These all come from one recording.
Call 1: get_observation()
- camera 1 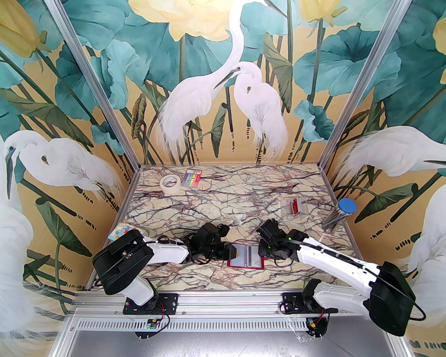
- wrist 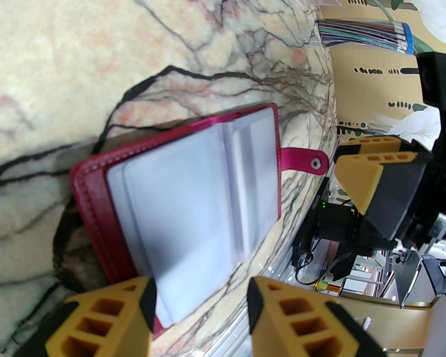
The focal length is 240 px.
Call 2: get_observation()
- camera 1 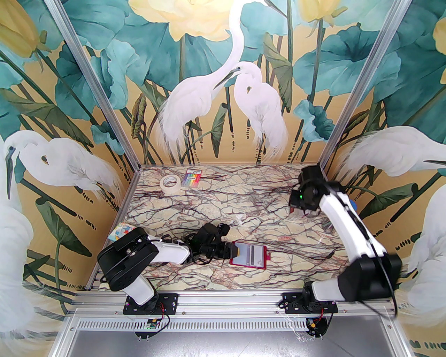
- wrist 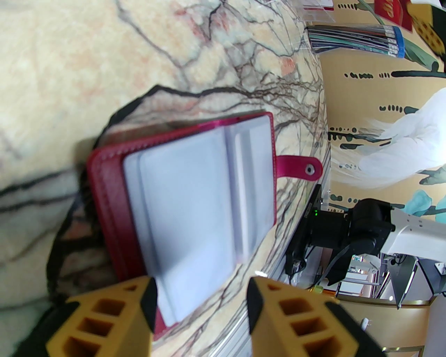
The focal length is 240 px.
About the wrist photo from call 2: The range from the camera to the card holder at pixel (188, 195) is 0.102 m.
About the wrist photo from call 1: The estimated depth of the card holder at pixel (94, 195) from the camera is 0.071 m.
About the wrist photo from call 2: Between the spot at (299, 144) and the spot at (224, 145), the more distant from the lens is the spot at (299, 144).
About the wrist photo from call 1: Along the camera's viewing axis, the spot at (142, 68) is 0.085 m out.
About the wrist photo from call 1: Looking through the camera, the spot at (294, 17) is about 0.222 m away.
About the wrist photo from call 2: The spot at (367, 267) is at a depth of 0.968 m.
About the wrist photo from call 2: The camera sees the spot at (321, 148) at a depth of 0.430 m.
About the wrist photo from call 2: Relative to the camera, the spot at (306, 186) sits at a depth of 0.333 m.
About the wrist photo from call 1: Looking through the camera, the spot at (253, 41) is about 0.148 m away.
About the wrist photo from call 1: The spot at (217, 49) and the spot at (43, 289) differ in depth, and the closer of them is the spot at (43, 289).
